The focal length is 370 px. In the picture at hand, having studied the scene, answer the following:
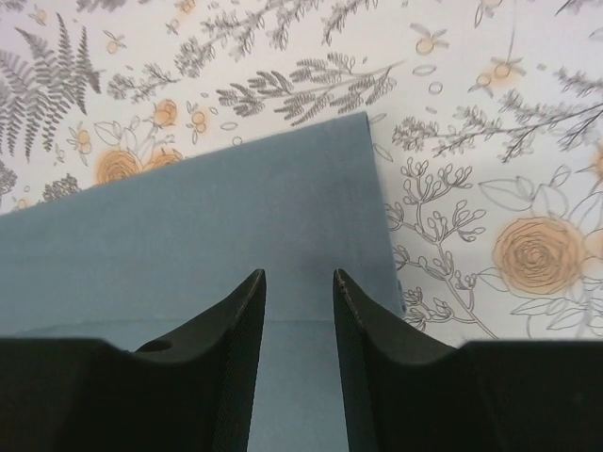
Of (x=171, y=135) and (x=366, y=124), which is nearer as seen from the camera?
(x=366, y=124)

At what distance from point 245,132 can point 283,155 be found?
0.098ft

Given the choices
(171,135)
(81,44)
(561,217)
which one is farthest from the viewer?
(81,44)

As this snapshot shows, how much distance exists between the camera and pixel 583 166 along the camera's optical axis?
17.3 cm

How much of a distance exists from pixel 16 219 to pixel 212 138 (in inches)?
7.15

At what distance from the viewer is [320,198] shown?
21.2cm

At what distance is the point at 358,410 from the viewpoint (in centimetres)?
7.8

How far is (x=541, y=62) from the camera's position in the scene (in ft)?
0.580

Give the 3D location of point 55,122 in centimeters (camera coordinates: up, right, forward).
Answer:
(8.1, -18.5, 27.5)

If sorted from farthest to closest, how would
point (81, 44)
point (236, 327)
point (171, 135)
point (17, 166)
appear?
1. point (17, 166)
2. point (81, 44)
3. point (171, 135)
4. point (236, 327)

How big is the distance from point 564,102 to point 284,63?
147 mm

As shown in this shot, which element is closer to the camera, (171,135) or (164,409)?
(164,409)

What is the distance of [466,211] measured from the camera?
190mm

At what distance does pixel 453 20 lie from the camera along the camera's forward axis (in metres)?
0.188

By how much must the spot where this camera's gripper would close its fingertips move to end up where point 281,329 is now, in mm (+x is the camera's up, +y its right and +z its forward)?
(-41, -11, 74)

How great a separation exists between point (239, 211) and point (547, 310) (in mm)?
174

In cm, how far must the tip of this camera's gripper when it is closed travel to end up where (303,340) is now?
8.5

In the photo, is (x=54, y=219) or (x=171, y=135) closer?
(x=171, y=135)

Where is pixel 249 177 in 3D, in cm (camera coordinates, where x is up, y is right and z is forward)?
(3.2, -3.2, 22.6)

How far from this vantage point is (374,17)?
0.200m

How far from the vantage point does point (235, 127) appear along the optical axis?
22.9 centimetres

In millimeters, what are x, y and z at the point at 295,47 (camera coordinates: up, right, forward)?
(106, -4, 214)

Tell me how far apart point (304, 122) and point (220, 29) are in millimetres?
83

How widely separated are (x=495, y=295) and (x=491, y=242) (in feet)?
0.089

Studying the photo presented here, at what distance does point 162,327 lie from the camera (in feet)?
0.815

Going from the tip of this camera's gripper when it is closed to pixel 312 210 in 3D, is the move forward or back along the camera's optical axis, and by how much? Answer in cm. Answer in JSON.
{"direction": "forward", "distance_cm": 6.5}

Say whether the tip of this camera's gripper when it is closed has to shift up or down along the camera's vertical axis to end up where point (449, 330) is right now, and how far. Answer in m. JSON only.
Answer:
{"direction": "down", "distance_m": 0.034}
